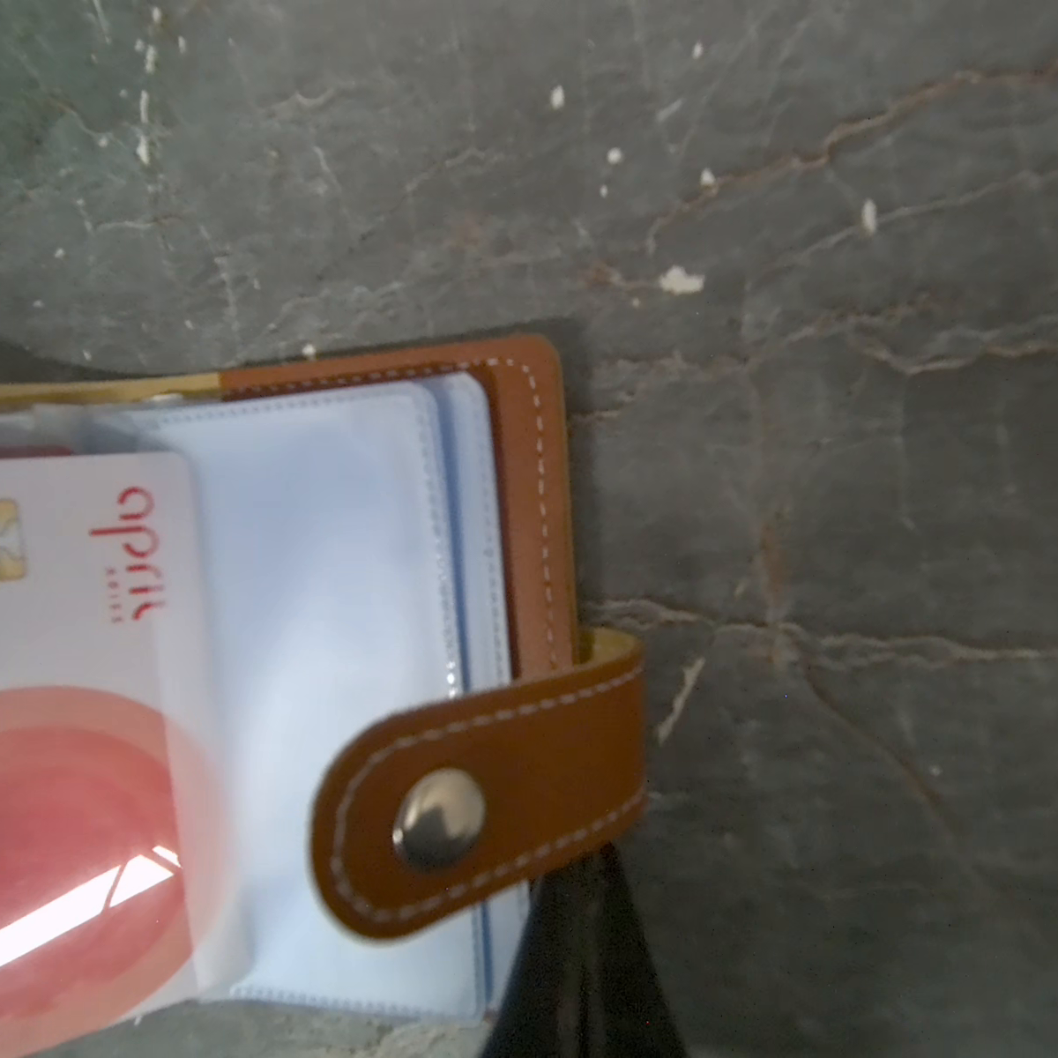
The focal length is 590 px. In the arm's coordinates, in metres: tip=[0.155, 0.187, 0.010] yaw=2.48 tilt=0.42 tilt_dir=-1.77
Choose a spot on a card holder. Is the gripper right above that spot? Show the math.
Card holder: at (534, 512)
Spot straight below the gripper: (582, 852)
Gap right in the picture ≈ -0.006 m
Gap up in the picture ≈ 0.053 m
Picture right, in the arm's axes = (cos(yaw), sin(yaw)) = (cos(2.48), sin(2.48)) = (-0.789, 0.614)
Picture up, in the arm's axes = (-sin(yaw), cos(yaw)) = (-0.614, -0.789)
Move = gap right * picture right + gap up * picture up = -0.006 * (-0.789, 0.614) + 0.053 * (-0.614, -0.789) = (-0.028, -0.046) m
Target = tip + move = (0.155, 0.187) + (-0.028, -0.046) = (0.127, 0.141) m
Distance to move = sqrt((-0.028)^2 + (-0.046)^2) = 0.054 m
Lined up (within 0.02 m)? 0.054 >= 0.02, so no
